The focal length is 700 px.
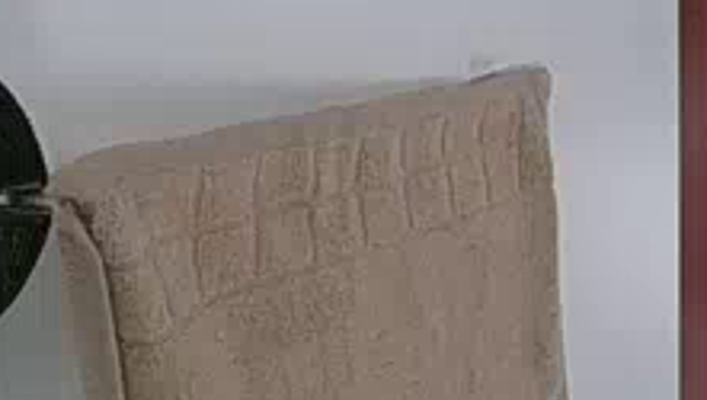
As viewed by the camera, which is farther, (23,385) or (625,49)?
(625,49)

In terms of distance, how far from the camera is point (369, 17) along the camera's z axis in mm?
322

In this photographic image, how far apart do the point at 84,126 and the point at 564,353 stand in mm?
315

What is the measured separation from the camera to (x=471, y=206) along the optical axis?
1.166 ft

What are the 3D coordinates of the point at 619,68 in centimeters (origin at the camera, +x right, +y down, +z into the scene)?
(16.9, -8.5, 46.5)

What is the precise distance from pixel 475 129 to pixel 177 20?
0.160m

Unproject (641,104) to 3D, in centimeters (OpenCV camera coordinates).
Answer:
(19.1, -6.5, 48.7)

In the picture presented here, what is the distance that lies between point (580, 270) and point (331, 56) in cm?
24.3

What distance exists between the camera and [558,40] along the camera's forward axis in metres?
0.418

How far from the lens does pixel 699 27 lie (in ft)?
7.712

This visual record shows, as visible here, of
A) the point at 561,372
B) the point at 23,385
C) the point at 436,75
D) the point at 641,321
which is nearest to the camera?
the point at 23,385

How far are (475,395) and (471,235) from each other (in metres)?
0.087

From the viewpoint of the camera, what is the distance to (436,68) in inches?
13.88

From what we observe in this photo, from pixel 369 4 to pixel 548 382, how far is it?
0.243 metres

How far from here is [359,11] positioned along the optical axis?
318mm

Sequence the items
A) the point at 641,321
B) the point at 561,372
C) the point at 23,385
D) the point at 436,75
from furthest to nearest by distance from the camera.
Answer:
1. the point at 641,321
2. the point at 561,372
3. the point at 436,75
4. the point at 23,385

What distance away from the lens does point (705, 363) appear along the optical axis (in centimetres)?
266.1

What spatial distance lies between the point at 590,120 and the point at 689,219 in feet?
7.285

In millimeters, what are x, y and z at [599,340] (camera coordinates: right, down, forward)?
(164, 95, 486)

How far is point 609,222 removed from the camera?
478 mm

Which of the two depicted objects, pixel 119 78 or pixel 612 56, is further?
pixel 612 56

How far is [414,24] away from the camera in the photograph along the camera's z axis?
0.341 metres

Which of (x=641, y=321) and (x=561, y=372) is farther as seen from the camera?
(x=641, y=321)
